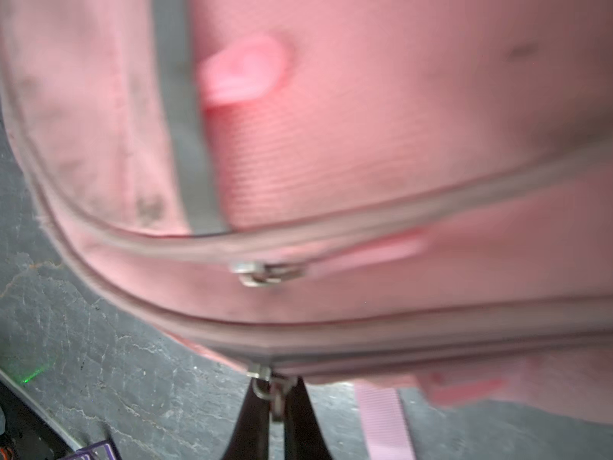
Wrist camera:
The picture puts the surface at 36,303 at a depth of 22.7 cm.
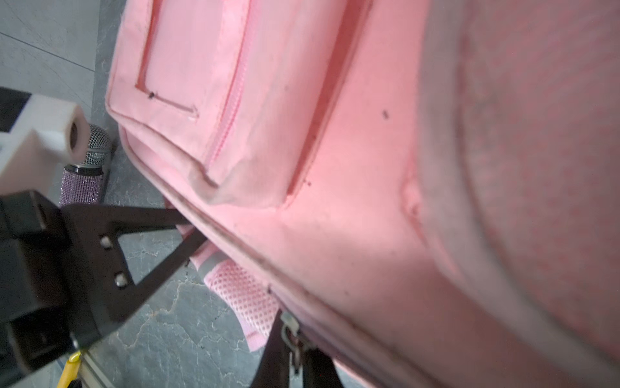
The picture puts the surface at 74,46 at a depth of 38.4 cm.
